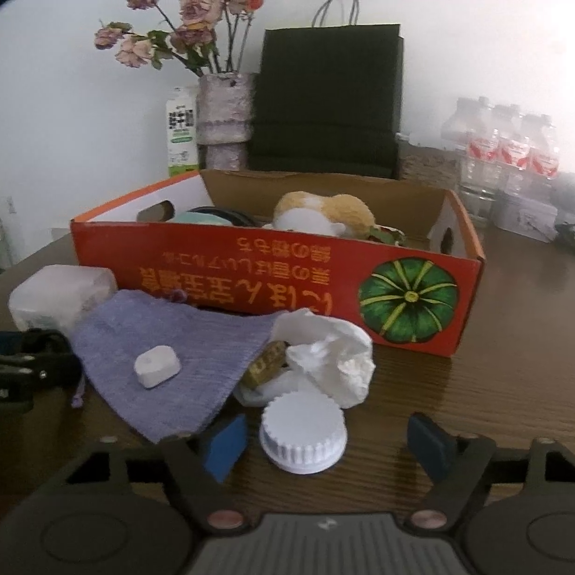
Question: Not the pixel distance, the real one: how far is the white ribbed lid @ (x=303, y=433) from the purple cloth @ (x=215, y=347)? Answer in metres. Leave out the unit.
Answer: 0.076

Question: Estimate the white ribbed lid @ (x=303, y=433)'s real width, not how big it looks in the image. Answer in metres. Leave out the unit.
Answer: 0.040

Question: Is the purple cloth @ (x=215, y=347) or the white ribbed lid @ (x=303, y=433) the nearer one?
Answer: white ribbed lid

